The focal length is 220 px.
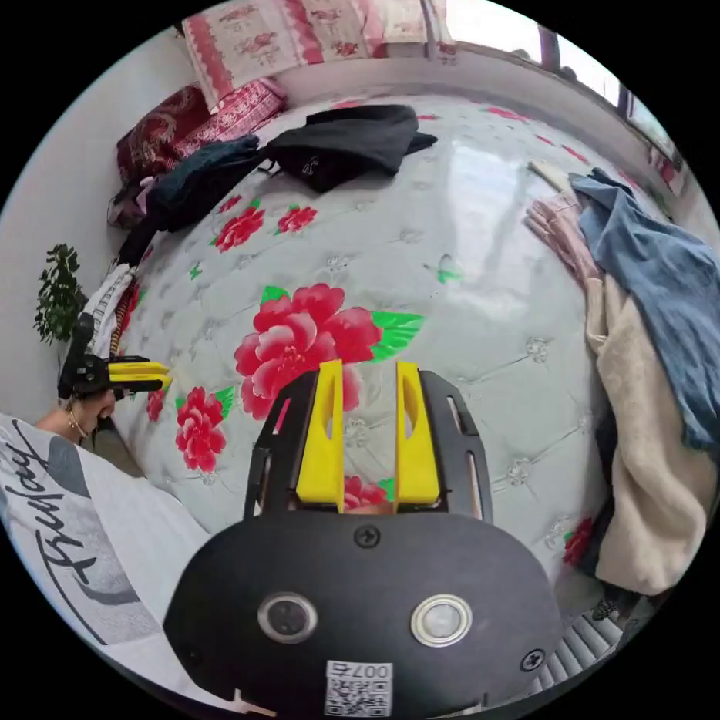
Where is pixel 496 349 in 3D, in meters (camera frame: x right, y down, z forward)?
(0.176, -0.014, 0.246)

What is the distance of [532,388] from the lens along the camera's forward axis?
22.3cm

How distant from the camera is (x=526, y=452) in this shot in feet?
0.667

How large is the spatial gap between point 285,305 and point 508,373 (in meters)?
0.333

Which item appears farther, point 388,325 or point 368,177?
point 368,177

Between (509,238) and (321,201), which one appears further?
(321,201)

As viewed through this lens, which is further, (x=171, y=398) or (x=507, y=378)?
(x=171, y=398)

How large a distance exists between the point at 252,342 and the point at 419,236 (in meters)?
0.321

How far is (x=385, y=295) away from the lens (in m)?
0.294

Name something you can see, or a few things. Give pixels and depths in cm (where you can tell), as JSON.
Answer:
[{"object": "blue jeans", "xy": [666, 277]}, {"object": "quilted floral bed cover", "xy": [465, 247], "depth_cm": 29.5}, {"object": "cream garment", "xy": [651, 469]}, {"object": "black garment", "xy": [350, 142]}, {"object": "patterned pillows", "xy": [228, 116]}, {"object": "green plant", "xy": [56, 292]}]

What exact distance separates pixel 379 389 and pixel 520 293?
25.2 centimetres

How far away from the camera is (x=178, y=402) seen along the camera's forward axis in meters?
0.325

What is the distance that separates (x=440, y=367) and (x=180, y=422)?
1.488 feet

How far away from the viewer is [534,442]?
205 mm

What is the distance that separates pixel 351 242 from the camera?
337 millimetres

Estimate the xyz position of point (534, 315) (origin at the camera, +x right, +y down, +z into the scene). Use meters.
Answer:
(0.249, -0.065, 0.247)

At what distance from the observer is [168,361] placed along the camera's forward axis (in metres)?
0.363

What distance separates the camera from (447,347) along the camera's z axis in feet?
0.848
